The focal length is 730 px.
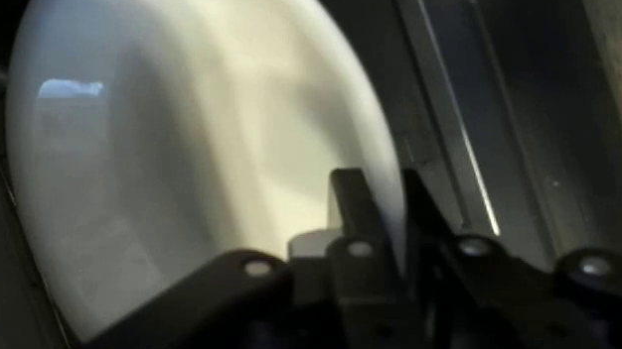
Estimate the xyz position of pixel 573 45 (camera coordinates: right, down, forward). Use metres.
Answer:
(0.076, -0.038, 0.218)

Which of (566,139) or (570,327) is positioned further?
(566,139)

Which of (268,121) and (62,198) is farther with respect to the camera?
(62,198)

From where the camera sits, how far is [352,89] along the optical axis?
0.492 feet

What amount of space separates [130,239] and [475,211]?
10.5cm

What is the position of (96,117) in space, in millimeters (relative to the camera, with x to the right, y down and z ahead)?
(-64, -17, 211)

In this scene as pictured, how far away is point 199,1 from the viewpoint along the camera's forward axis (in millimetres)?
176

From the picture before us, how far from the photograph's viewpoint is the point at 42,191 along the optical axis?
0.707ft

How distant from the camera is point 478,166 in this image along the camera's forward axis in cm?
22.2

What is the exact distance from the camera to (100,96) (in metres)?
0.208

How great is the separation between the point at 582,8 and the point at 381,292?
0.478 ft

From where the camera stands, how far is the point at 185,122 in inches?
8.06

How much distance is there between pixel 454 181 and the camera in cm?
23.2

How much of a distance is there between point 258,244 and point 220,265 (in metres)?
0.082

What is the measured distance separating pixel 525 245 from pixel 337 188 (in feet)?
0.315

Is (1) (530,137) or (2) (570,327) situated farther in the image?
(1) (530,137)

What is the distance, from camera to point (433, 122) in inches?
9.04

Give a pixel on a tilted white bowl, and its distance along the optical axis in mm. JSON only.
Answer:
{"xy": [191, 101], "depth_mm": 201}
